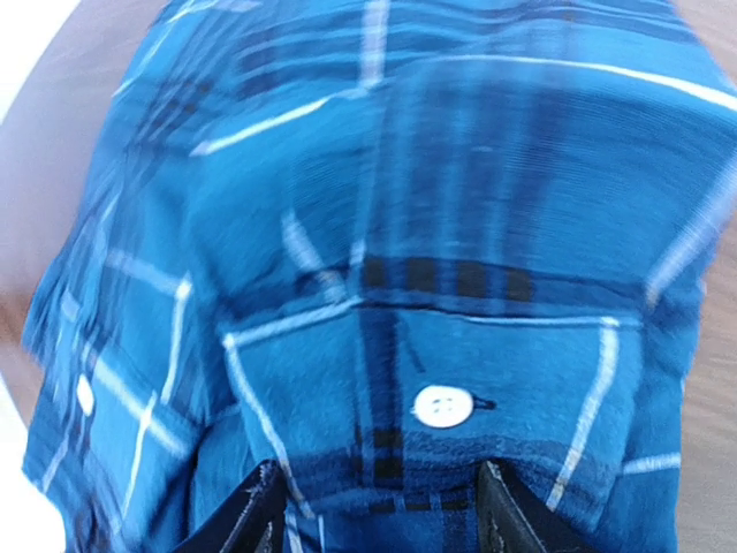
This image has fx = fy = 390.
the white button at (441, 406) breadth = 1.4 centimeters.
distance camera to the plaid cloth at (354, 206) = 10.2 centimeters.
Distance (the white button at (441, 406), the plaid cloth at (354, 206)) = 5.5 centimeters.
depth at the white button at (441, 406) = 8.8 centimeters.
